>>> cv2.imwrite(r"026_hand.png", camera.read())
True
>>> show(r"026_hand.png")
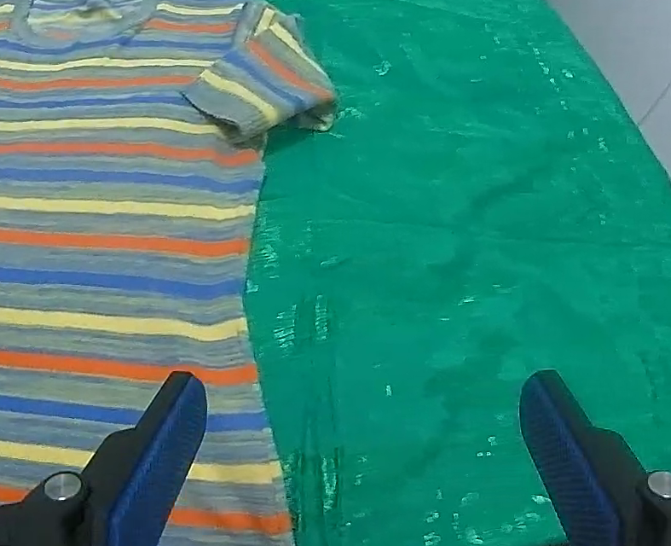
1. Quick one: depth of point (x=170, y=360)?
280 millimetres
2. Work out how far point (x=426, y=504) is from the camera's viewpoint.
275 millimetres
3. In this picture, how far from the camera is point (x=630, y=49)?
1303 millimetres
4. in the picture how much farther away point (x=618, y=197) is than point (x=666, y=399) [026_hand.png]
101 millimetres
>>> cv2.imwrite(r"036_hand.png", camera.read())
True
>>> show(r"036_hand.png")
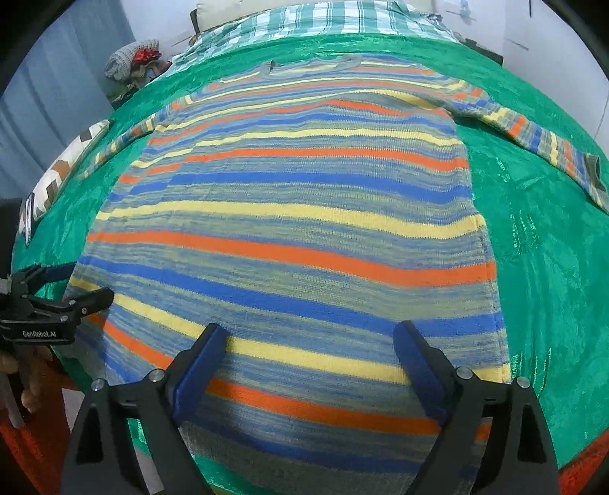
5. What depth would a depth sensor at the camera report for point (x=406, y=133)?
165 millimetres
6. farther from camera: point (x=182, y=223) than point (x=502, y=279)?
yep
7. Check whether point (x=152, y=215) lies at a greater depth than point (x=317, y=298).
yep
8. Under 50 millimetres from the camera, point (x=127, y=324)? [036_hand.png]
nope
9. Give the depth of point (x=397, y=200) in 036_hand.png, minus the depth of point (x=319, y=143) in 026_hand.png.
-257 millimetres
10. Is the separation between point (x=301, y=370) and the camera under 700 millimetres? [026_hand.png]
yep
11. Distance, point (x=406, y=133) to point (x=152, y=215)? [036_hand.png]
229 millimetres
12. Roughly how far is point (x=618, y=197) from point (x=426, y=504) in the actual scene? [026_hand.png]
330 millimetres
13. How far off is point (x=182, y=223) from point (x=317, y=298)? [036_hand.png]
116 millimetres
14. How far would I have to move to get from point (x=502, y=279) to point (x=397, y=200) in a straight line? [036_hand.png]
84 millimetres
